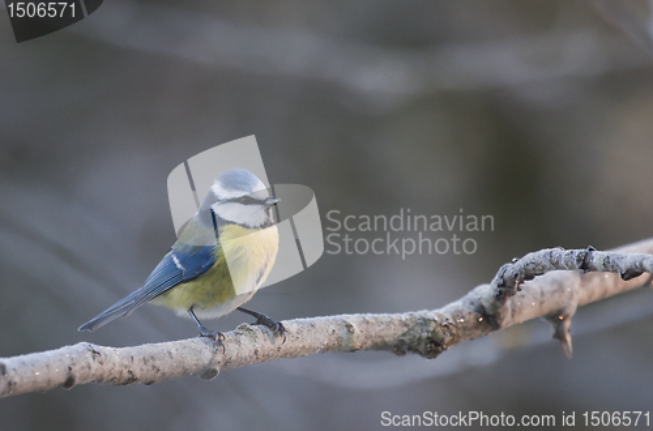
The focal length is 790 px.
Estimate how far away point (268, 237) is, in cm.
36.8
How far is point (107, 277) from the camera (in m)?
0.487
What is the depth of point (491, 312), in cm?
39.1
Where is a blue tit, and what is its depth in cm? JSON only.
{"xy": [213, 257], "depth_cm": 36.8}
